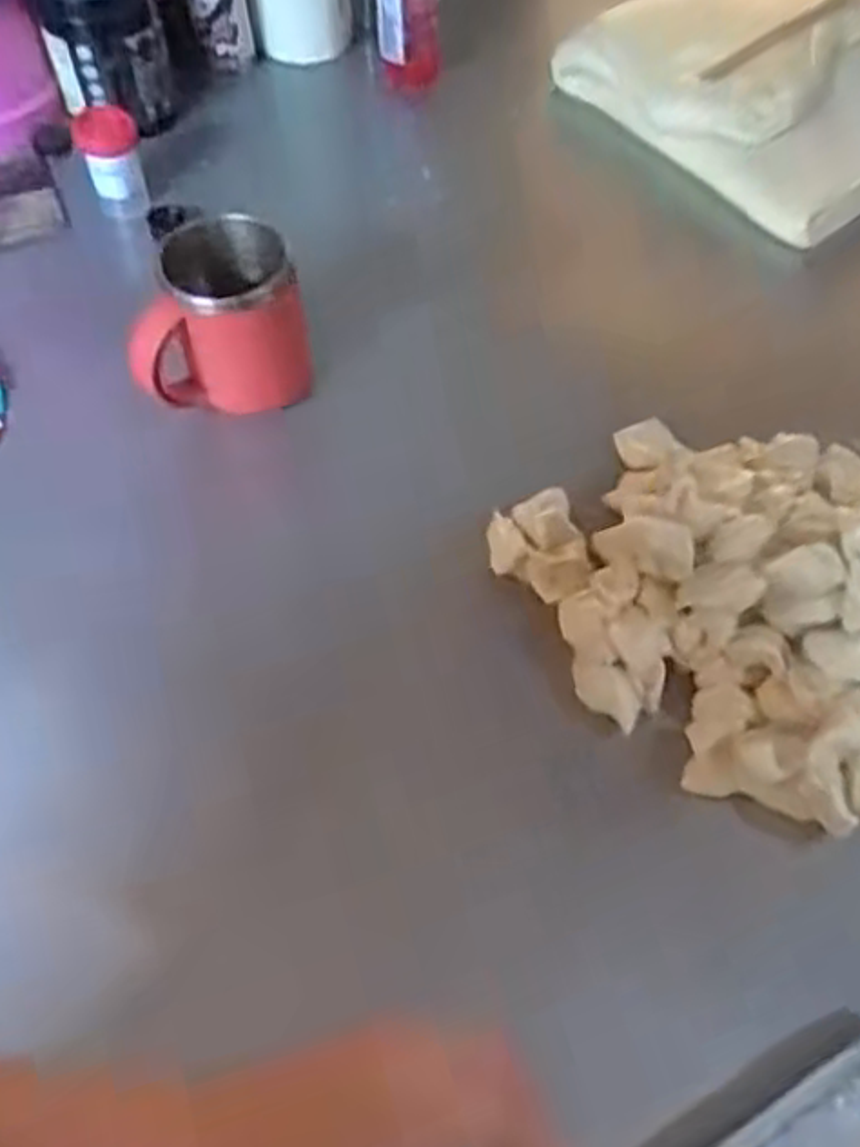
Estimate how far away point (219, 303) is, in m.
0.665
